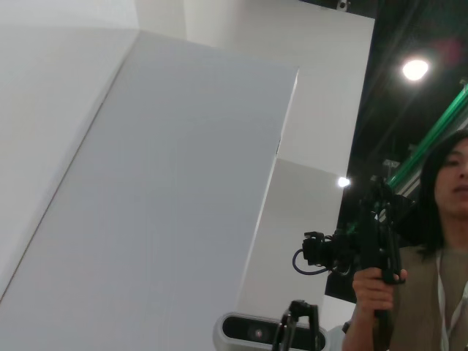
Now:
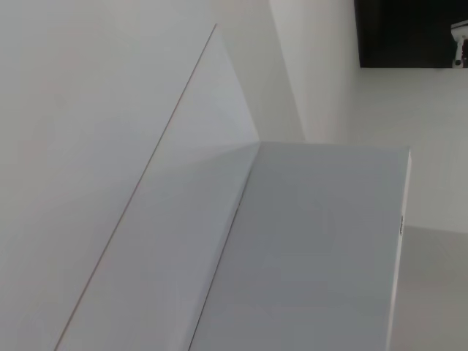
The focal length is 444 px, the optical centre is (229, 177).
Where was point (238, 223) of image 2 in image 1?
[102, 119]
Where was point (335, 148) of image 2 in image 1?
[223, 54]
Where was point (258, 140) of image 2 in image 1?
[137, 27]
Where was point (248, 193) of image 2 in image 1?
[118, 86]
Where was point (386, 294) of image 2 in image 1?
[253, 212]
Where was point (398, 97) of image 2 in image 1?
[282, 28]
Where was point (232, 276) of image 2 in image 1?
[86, 178]
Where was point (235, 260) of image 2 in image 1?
[92, 161]
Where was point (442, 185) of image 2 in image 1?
[307, 122]
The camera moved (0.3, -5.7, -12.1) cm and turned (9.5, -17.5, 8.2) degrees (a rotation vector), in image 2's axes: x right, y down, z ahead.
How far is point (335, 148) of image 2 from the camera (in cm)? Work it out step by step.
Same point in image 1: (223, 54)
Lens distortion: small
Without the rotation = (223, 54) rotated by (-9.5, 17.5, -8.2) degrees = (347, 120)
Shift in y = 120 - 148 = -28 px
Pixels from centre = 120 - 177 = -57 px
Depth = (focal length · move down - pixels from centre · move ahead) / shift = (444 · (-5.7) - (-57) · (-12.1)) / (-28) = (-2530.8 - 689.7) / (-28) = -3220.5 / (-28) = 115.0 cm
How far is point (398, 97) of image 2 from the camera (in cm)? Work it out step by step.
Same point in image 1: (282, 28)
Lens distortion: small
Without the rotation = (282, 28) rotated by (-9.5, 17.5, -8.2) degrees = (405, 82)
Shift in y = 82 - 97 = -15 px
Pixels from centre = 82 - 177 = -95 px
Depth = (focal length · move down - pixels from centre · move ahead) / shift = (444 · (-5.7) - (-95) · (-12.1)) / (-15) = (-2530.8 - 1149.5) / (-15) = -3680.3 / (-15) = 245.4 cm
